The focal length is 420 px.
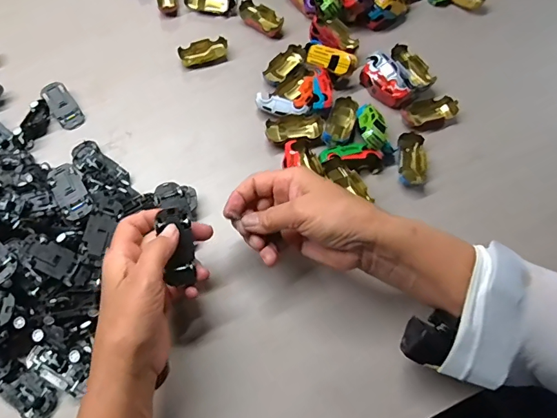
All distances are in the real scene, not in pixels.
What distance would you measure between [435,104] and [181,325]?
15.30 inches

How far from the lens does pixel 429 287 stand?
35.6 cm

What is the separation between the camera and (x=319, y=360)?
38.5 cm

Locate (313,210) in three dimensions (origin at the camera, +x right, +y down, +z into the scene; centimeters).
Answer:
(2.5, 0.1, 34.0)

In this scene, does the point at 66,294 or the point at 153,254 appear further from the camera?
the point at 66,294

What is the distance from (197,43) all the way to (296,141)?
20.1 centimetres

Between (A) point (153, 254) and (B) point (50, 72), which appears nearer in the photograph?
(A) point (153, 254)

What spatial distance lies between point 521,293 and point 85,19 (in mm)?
600

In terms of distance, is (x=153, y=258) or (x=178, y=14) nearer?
(x=153, y=258)

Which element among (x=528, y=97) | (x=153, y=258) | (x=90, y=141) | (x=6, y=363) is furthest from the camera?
(x=528, y=97)

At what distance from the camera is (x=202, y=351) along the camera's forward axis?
0.384 metres

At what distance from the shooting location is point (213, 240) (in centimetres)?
42.2

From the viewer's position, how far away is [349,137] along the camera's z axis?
0.480 metres

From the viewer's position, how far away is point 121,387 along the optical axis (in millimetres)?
278

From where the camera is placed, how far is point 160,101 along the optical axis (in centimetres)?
49.5

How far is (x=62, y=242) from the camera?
1.205 feet

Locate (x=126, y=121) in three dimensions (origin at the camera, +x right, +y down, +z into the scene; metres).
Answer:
(-0.187, -0.107, 0.481)

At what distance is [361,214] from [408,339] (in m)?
0.114

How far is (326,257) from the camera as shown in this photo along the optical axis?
14.39 inches

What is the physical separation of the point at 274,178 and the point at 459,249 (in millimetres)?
158

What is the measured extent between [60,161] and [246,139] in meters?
0.213

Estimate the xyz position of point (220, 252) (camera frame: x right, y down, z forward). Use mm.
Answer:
(-61, 43, 418)

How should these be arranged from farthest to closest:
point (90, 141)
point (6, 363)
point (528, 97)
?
point (528, 97), point (90, 141), point (6, 363)
